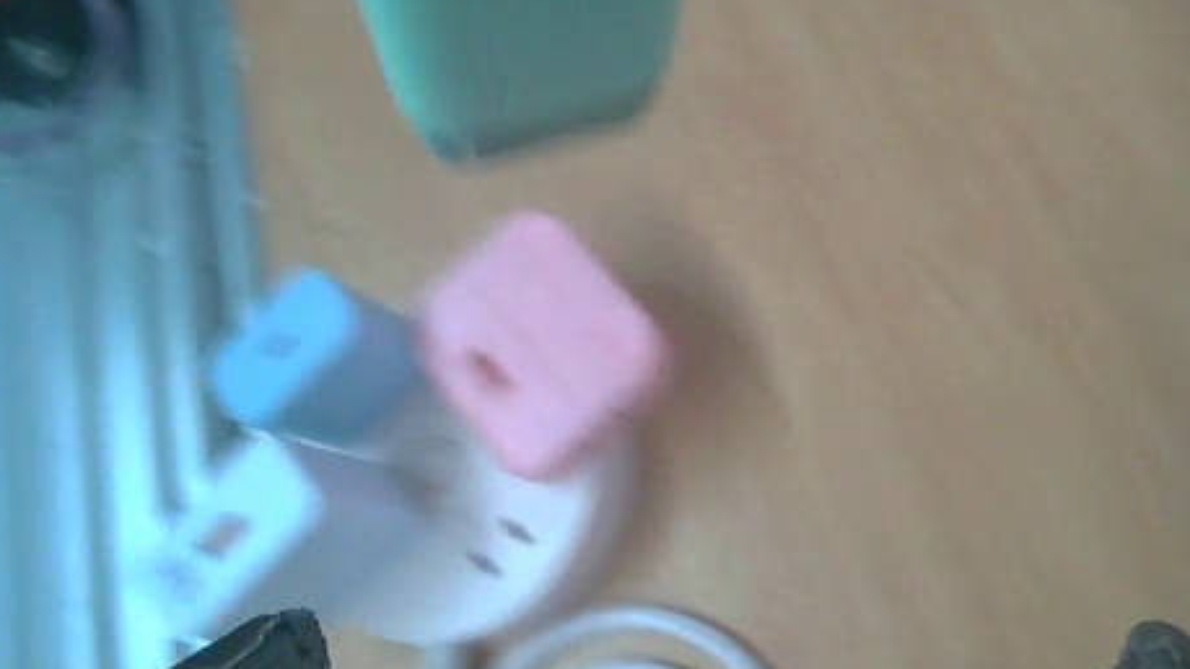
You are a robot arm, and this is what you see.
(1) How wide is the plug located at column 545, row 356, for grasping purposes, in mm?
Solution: I'd estimate 55 mm.
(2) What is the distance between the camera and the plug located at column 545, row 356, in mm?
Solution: The plug located at column 545, row 356 sits about 273 mm away.
